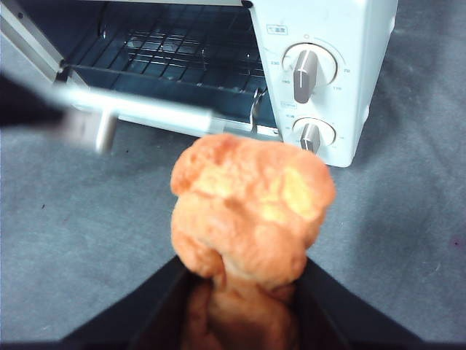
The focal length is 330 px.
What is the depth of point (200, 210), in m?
0.092
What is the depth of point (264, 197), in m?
0.094
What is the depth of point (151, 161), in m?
0.413
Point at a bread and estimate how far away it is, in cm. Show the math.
Location: (255, 198)
Endpoints: (172, 232), (305, 254)
Size in the image = √((305 − 172)² + (254 − 232)²) = 135 px
Physical size ≈ 3.9 cm
Depth = focal length × physical size ÷ size in the image = 330 × 3.9 ÷ 135 = 9.5 cm
